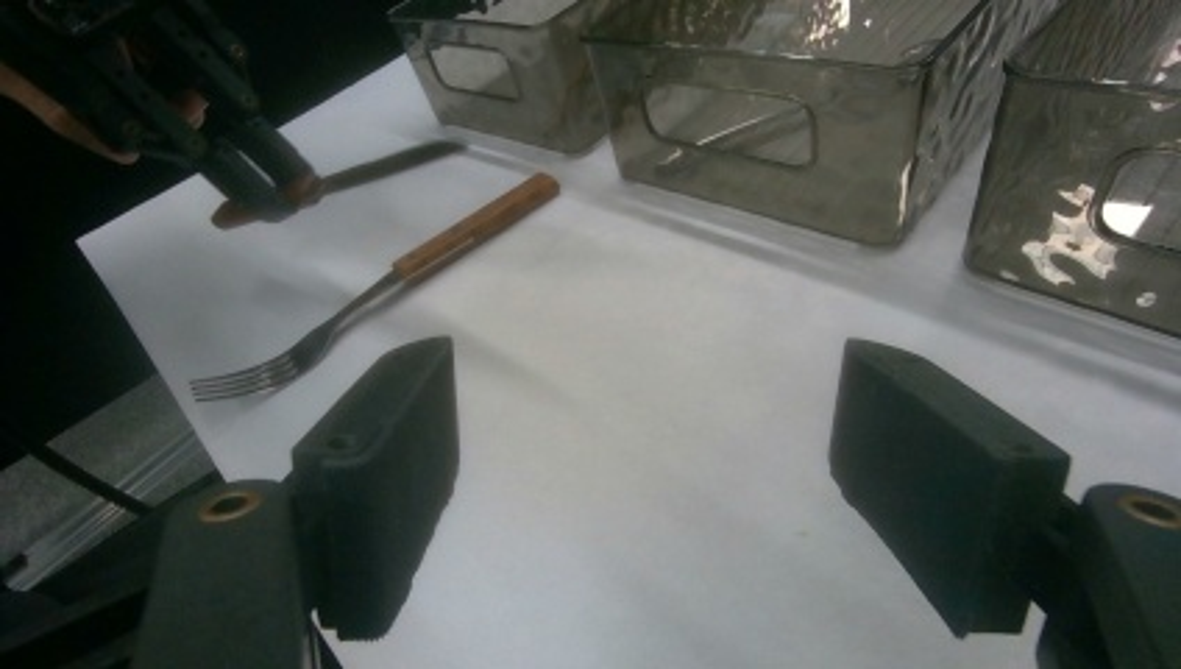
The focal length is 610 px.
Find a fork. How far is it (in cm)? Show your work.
Position in the image: (263, 377)
Edge pixels: (209, 400), (558, 190)
Apparent span = sqrt((558 - 209)^2 + (400 - 190)^2) = 407 px
Actual span ≈ 20.0 cm
Distance from the camera = focal length * actual span / apparent span = 610 * 20.0 / 407 = 30.0 cm
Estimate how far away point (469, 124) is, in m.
0.41
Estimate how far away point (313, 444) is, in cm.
6.8
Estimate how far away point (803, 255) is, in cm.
25.3
